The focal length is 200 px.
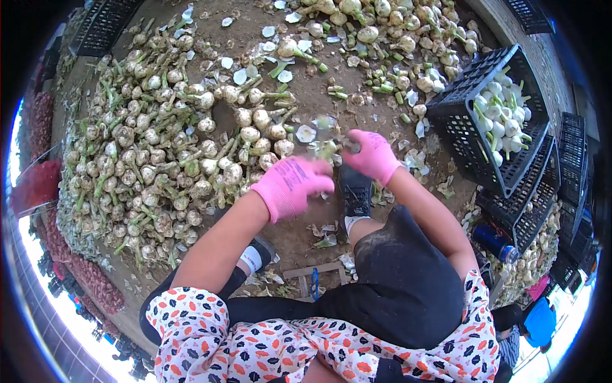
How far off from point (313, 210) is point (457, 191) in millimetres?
516

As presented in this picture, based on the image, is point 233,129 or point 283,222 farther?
point 283,222

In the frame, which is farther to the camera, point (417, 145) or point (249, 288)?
point (249, 288)

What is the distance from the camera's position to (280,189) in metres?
0.277

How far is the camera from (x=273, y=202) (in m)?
0.277

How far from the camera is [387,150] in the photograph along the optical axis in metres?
0.342

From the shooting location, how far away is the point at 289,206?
0.286 metres

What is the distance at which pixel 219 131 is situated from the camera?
525 mm

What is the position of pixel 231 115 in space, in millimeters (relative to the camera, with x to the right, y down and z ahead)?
(-215, -237, 497)

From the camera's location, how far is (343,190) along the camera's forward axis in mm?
524

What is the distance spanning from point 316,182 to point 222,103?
0.416m

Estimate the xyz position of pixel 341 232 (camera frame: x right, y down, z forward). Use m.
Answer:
(0.114, 0.111, 0.621)

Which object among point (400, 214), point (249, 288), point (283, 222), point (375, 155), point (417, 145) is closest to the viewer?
point (400, 214)

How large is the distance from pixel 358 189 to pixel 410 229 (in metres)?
0.276

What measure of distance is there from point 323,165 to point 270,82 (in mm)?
340

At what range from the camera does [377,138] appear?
339mm

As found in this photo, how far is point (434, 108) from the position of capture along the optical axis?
406 mm

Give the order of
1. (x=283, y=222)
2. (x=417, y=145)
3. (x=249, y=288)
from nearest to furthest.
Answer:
(x=417, y=145) < (x=283, y=222) < (x=249, y=288)

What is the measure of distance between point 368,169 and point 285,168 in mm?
156

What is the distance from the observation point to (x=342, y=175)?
0.537 m

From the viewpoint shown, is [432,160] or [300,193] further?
[432,160]

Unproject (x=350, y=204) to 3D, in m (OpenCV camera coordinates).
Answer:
(0.116, 0.018, 0.506)

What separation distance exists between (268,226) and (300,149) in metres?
0.272
